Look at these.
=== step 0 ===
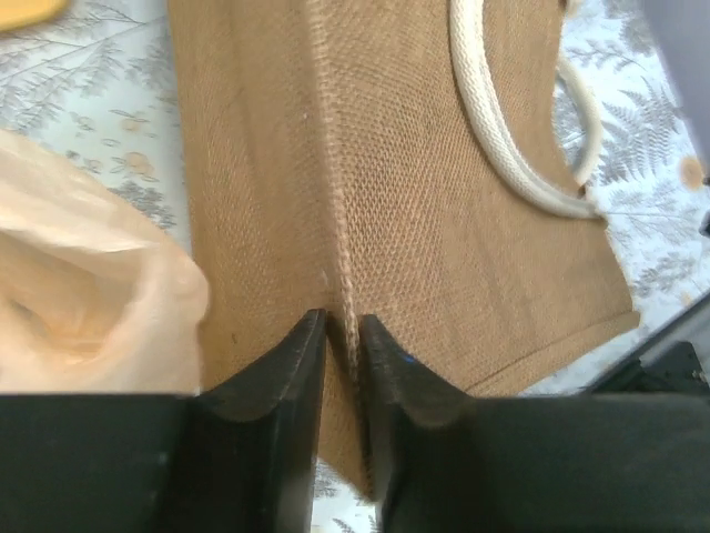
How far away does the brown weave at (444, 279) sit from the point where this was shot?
Approximately 19.4 centimetres
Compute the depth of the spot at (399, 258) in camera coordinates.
Approximately 17.7 centimetres
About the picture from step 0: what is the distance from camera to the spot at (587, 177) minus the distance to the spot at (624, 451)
Approximately 38.1 centimetres
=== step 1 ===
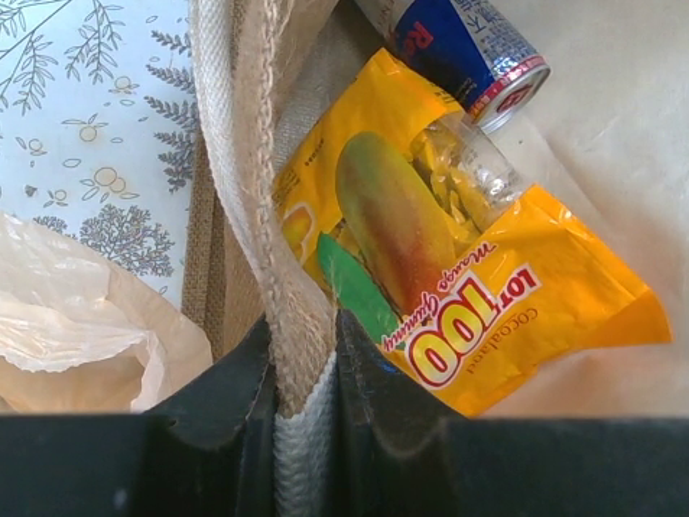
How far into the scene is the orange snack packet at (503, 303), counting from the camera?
Approximately 22.6 centimetres
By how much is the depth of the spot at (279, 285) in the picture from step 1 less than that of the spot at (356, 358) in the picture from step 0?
2.4 centimetres
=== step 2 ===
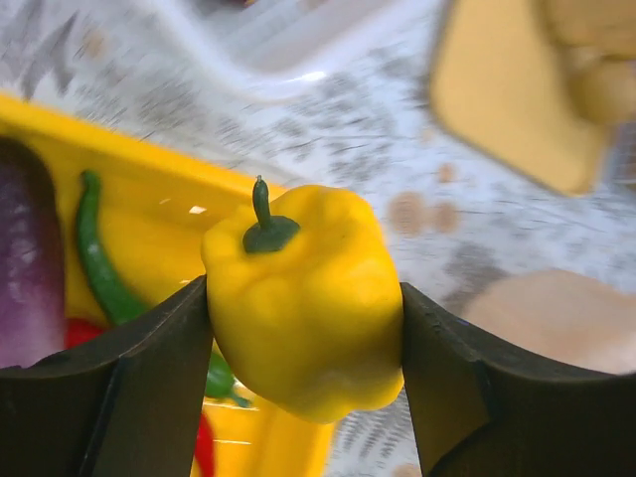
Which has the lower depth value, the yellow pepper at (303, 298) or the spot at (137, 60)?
The yellow pepper at (303, 298)
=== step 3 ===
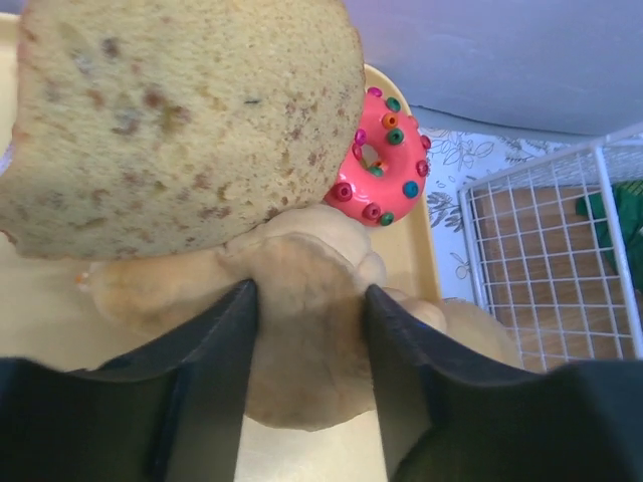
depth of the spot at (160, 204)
Approximately 10.3 centimetres
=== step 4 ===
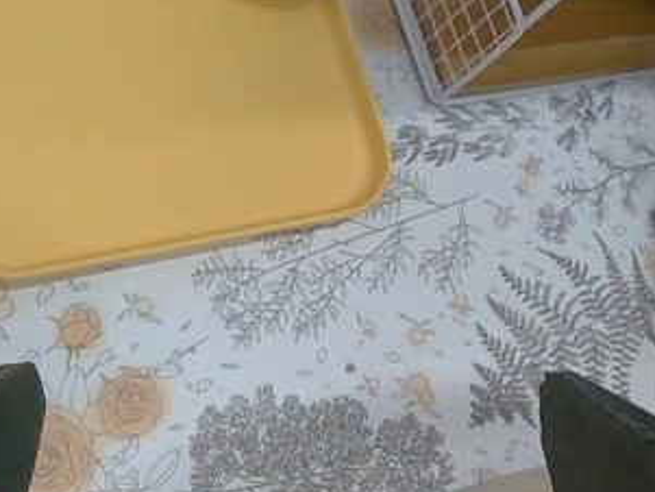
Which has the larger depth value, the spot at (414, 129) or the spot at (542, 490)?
The spot at (414, 129)
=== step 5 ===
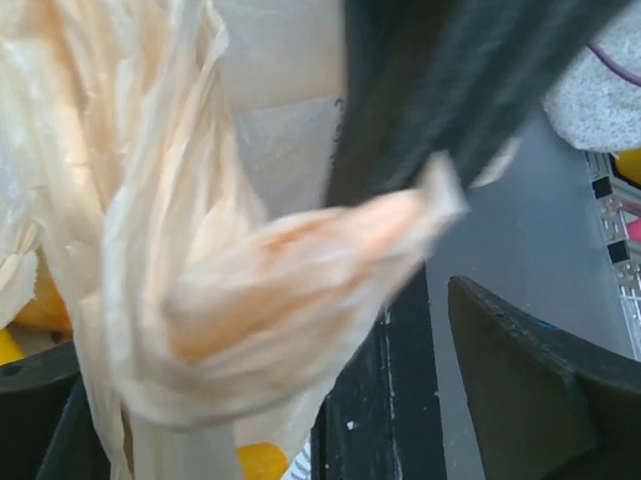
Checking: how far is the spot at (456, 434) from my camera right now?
Approximately 43.1 centimetres
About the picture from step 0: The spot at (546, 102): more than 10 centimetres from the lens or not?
Yes
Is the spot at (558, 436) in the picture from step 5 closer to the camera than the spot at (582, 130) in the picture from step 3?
Yes
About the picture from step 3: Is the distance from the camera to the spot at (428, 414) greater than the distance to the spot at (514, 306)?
No
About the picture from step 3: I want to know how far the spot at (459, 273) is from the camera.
Approximately 22.8 centimetres
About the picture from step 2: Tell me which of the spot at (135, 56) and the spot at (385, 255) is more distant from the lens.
The spot at (135, 56)
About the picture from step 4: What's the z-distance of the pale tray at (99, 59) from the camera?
Approximately 39.4 centimetres
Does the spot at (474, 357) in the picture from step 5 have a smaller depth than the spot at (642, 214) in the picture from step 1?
Yes
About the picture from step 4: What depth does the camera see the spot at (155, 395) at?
Approximately 36.3 centimetres
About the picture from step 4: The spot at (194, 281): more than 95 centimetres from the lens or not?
No
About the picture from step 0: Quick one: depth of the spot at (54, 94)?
Approximately 27.6 centimetres
